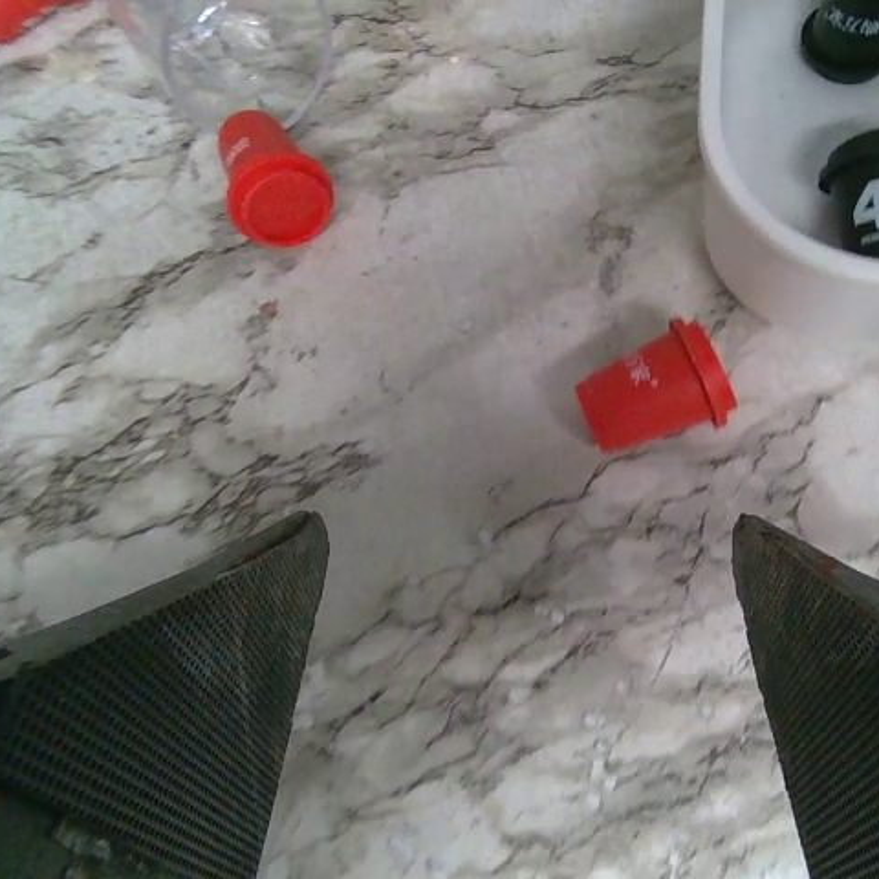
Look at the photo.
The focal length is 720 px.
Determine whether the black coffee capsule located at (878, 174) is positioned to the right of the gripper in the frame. yep
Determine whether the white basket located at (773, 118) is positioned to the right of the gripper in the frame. yep
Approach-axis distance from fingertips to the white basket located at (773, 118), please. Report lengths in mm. 176 millimeters
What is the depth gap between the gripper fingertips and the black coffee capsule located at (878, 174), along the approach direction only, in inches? 5.1 inches
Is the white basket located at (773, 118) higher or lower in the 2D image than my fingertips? higher
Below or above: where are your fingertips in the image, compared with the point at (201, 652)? above
